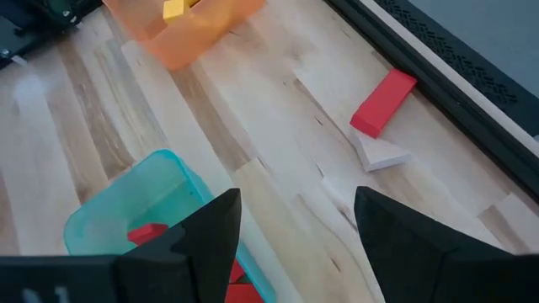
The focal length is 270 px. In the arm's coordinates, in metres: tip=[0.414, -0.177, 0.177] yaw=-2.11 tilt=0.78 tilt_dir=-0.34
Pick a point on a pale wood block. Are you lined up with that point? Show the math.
Pale wood block: at (381, 154)
Spot straight below the gripper: (320, 240)
Gap right in the picture ≈ 0.063 m
Gap up in the picture ≈ 0.074 m
Picture right, in the arm's axes = (cos(yaw), sin(yaw)) = (cos(-2.11), sin(-2.11)) = (-0.513, -0.858)
Picture up, in the arm's axes = (-sin(yaw), cos(yaw)) = (0.858, -0.513)
Move = gap right × picture right + gap up × picture up = 0.063 × (-0.513, -0.858) + 0.074 × (0.858, -0.513) = (0.031, -0.092) m
Goal = tip + move = (0.414, -0.177) + (0.031, -0.092) = (0.445, -0.269) m
Distance to move = √(0.031² + (-0.092)²) = 0.097 m
Lined up (within 0.02 m)? 0.097 ≥ 0.02, so no
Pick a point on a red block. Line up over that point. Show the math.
Red block: at (371, 117)
Spot straight below the gripper: (320, 240)
Gap right in the picture ≈ 0.057 m
Gap up in the picture ≈ 0.107 m
Picture right, in the arm's axes = (cos(yaw), sin(yaw)) = (cos(-2.11), sin(-2.11)) = (-0.513, -0.858)
Picture up, in the arm's axes = (-sin(yaw), cos(yaw)) = (0.858, -0.513)
Move = gap right × picture right + gap up × picture up = 0.057 × (-0.513, -0.858) + 0.107 × (0.858, -0.513) = (0.063, -0.104) m
Goal = tip + move = (0.414, -0.177) + (0.063, -0.104) = (0.477, -0.281) m
Distance to move = √(0.063² + (-0.104)²) = 0.122 m
Lined up already (within 0.02 m)? 0.122 ≥ 0.02, so no
